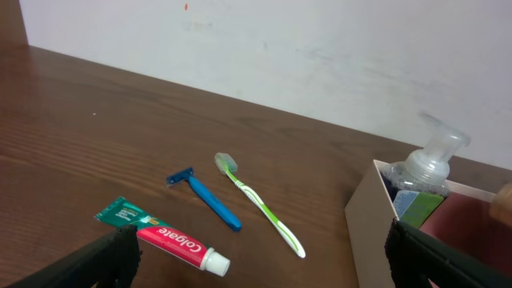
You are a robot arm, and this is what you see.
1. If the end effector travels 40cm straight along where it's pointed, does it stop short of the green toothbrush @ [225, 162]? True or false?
false
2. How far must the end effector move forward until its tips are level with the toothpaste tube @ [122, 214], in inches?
5.6in
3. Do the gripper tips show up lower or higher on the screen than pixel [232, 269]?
higher
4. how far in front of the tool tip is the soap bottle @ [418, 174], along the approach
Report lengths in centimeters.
17.2cm
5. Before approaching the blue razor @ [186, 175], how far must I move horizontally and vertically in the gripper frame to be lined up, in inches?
3.8in left, 4.6in down
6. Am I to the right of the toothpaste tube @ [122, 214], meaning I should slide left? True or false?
true
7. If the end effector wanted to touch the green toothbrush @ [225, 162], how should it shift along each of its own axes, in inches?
1.9in left, 4.7in down, 10.3in forward
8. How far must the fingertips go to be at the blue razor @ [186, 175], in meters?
0.268m
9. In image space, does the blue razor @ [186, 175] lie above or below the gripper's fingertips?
above
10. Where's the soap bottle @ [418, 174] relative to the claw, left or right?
right
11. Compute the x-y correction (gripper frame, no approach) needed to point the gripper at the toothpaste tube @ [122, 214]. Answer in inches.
5.7in left, 4.5in down
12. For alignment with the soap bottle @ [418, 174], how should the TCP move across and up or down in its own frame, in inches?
7.0in right, 3.3in down
